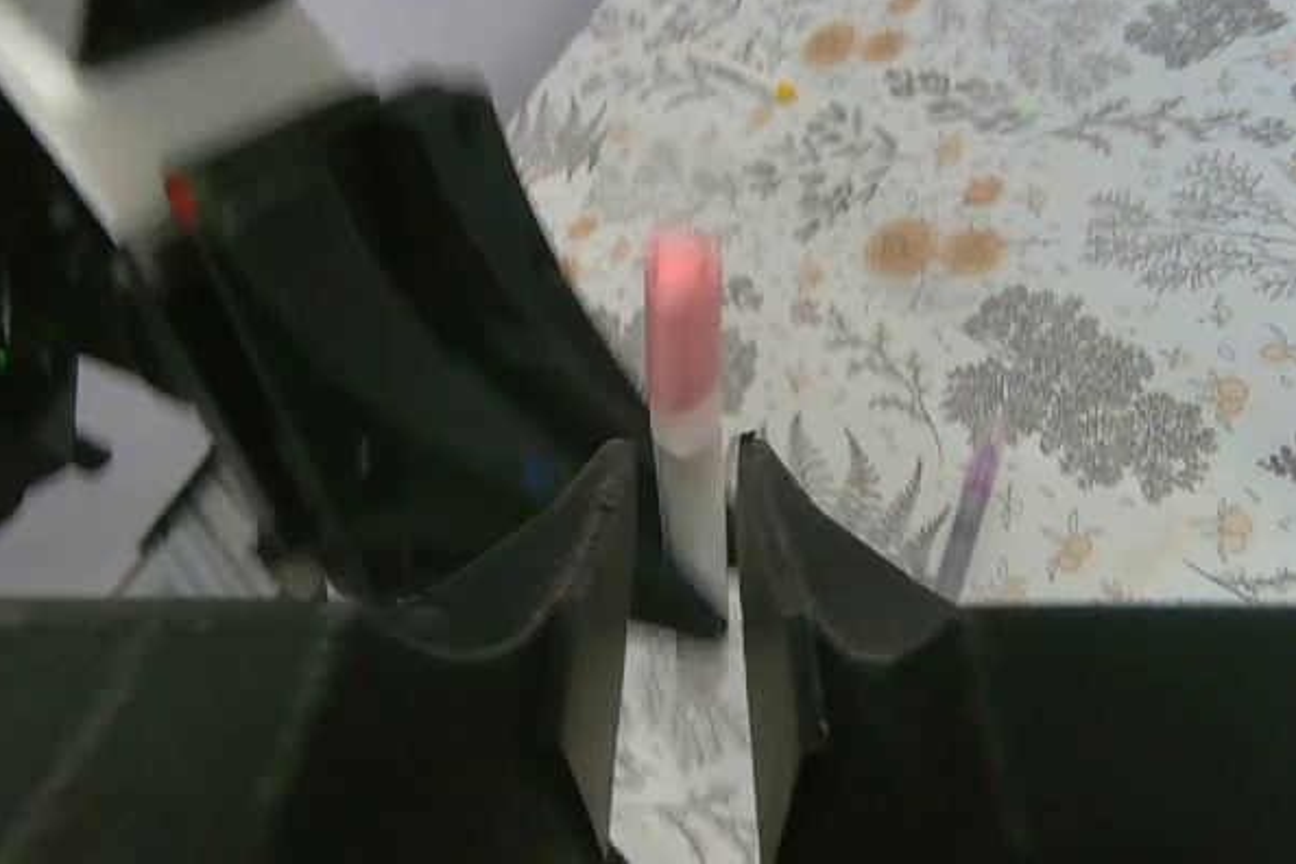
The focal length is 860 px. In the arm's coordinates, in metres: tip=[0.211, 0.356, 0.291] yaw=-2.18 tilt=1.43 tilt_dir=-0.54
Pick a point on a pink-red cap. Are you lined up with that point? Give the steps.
Pink-red cap: at (677, 317)
Spot straight below the gripper: (689, 461)
Error right in the picture: about 0.009 m
Error up in the picture: about 0.015 m
Picture right, in the arm's axes = (cos(yaw), sin(yaw)) = (cos(-2.18), sin(-2.18)) = (-0.572, -0.820)
Picture up, in the arm's axes = (-sin(yaw), cos(yaw)) = (0.820, -0.572)
Move = error right * picture right + error up * picture up = 0.009 * (-0.572, -0.820) + 0.015 * (0.820, -0.572) = (0.007, -0.016) m
New position = tip + move = (0.211, 0.356) + (0.007, -0.016) = (0.218, 0.340) m
Length of the move = sqrt(0.007^2 + (-0.016)^2) = 0.017 m
Lined up (within 0.02 m)? 0.017 < 0.02, so yes
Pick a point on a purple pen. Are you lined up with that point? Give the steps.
Purple pen: at (978, 492)
Spot straight below the gripper: (689, 461)
Error right in the picture: about 0.011 m
Error up in the picture: about 0.089 m, ignoring height (the point only appears below the landing spot because of the viewpoint)
Picture right, in the arm's axes = (cos(yaw), sin(yaw)) = (cos(-2.18), sin(-2.18)) = (-0.572, -0.820)
Picture up, in the arm's axes = (-sin(yaw), cos(yaw)) = (0.820, -0.572)
Move = error right * picture right + error up * picture up = 0.011 * (-0.572, -0.820) + 0.089 * (0.820, -0.572) = (0.067, -0.060) m
New position = tip + move = (0.211, 0.356) + (0.067, -0.060) = (0.278, 0.296) m
Length of the move = sqrt(0.067^2 + (-0.060)^2) = 0.090 m
Lined up (within 0.02 m)? 0.090 >= 0.02, so no
